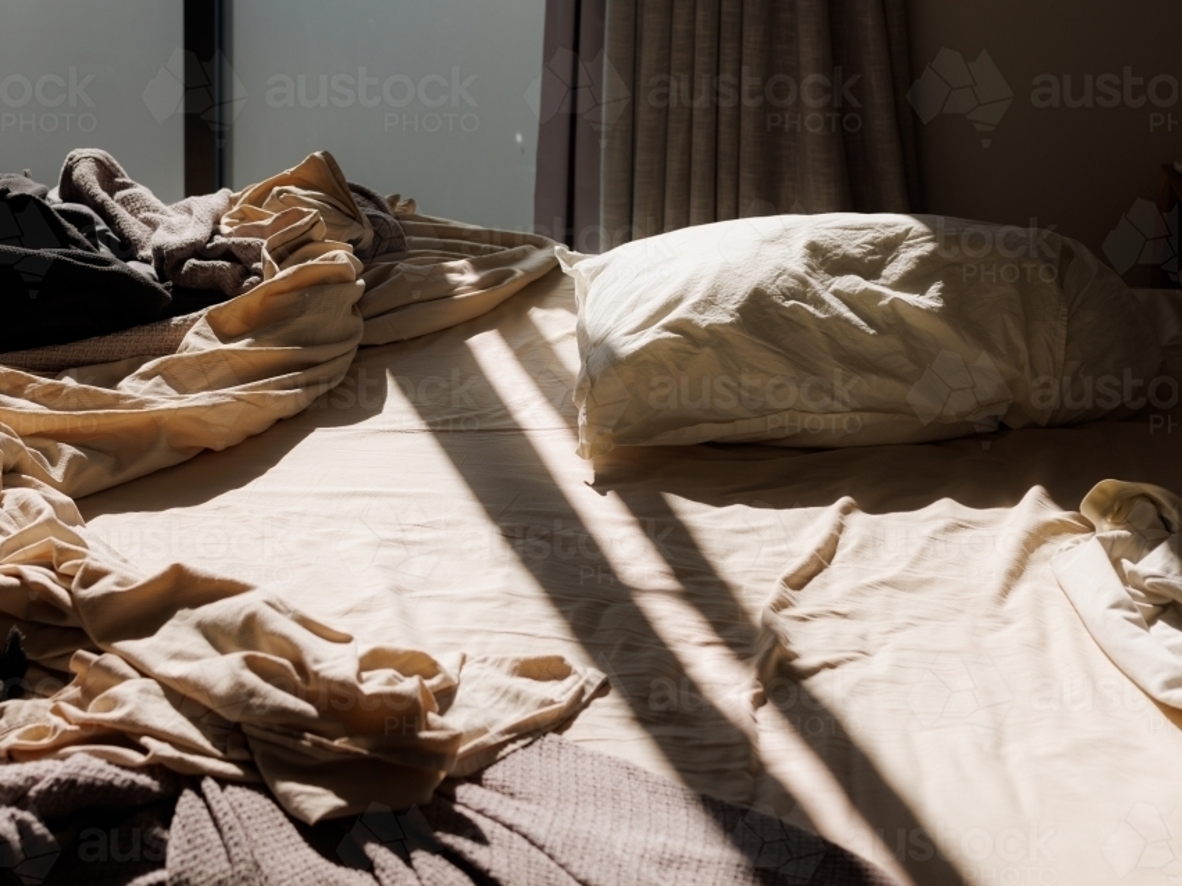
the spot at pixel (884, 776) further from lens than the white pillow near (852, 333)
no
The spot at pixel (1070, 39) is it farther from camera than the spot at pixel (795, 363)?
yes
What's the length of the vector from the spot at pixel (884, 776) to the white pillow near (852, 333) in m?
0.60 m
Tell me if the spot at pixel (650, 15) is beyond 2 m from the camera.
yes
How far are the spot at pixel (1070, 39) and the spot at pixel (795, 363) from each other in m?
1.15 m
